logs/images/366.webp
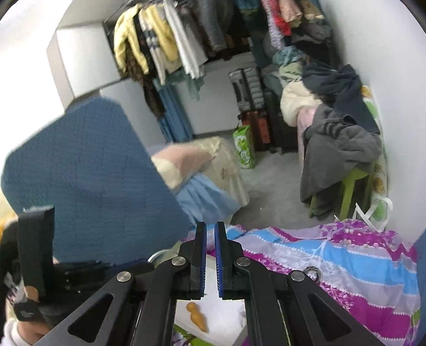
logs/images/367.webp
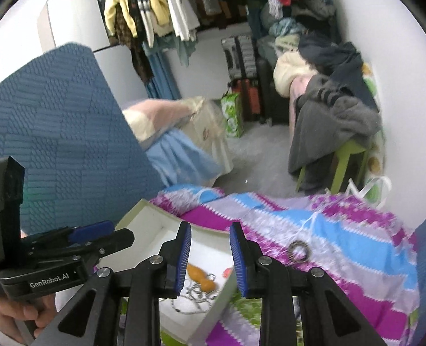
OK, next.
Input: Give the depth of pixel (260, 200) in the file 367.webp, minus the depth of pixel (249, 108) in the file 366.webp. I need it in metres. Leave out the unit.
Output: -1.03
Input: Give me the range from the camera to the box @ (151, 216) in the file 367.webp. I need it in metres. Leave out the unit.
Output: 0.38
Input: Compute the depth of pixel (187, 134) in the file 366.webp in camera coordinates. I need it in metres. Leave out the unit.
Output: 2.50
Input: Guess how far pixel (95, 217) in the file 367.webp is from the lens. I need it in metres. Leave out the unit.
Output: 0.31
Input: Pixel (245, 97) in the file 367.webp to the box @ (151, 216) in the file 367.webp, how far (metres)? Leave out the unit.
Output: 1.41
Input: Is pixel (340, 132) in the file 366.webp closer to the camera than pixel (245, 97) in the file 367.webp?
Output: Yes.
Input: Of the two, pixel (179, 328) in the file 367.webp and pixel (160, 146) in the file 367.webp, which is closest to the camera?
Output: pixel (179, 328) in the file 367.webp
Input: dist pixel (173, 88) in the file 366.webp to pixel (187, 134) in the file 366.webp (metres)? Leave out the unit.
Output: 0.71
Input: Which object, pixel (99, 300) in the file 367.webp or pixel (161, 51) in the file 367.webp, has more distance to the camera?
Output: pixel (161, 51) in the file 367.webp
